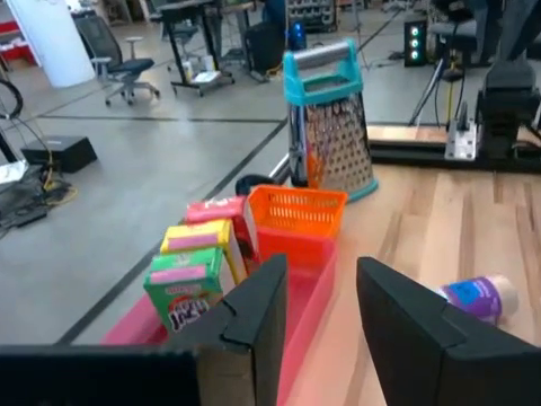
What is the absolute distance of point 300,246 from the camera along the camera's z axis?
1.537ft

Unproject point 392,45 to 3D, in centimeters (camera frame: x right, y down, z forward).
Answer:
(155.7, -199.8, 456.1)

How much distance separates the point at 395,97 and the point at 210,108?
1.859 m

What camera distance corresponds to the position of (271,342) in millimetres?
74

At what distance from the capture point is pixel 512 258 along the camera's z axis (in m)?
0.448

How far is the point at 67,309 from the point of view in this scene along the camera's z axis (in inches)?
69.88

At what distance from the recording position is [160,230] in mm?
2174

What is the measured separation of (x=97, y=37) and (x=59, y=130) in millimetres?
1151

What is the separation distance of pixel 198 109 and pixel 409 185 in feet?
11.745

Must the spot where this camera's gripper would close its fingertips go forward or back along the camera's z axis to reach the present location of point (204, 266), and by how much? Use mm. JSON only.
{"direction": "forward", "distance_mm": 240}

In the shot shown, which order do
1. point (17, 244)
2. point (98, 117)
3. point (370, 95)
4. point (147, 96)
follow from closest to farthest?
point (17, 244)
point (370, 95)
point (98, 117)
point (147, 96)

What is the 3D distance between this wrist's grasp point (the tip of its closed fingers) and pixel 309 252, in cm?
36.2

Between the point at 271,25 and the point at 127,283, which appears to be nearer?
the point at 127,283

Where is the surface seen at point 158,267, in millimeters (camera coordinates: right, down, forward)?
(-107, 62, 357)

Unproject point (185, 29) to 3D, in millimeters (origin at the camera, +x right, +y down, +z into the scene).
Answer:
(-1082, -2214, 4734)

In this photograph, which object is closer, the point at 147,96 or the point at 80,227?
the point at 80,227

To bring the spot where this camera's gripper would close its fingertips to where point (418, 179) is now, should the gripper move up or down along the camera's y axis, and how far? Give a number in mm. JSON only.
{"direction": "up", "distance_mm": 61}

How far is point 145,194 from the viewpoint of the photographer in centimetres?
257.8

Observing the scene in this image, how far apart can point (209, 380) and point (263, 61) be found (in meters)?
4.783

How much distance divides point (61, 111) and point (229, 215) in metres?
5.085

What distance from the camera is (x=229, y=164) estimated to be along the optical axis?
273.6 centimetres

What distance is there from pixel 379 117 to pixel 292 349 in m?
2.857

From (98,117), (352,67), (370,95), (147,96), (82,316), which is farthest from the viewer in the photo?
(147,96)

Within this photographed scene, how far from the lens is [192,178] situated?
104.41 inches

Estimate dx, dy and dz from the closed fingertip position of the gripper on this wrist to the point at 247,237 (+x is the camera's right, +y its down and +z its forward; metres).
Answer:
(-0.043, 0.021, 0.328)

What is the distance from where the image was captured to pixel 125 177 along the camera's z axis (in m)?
2.859

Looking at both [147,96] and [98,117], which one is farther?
[147,96]
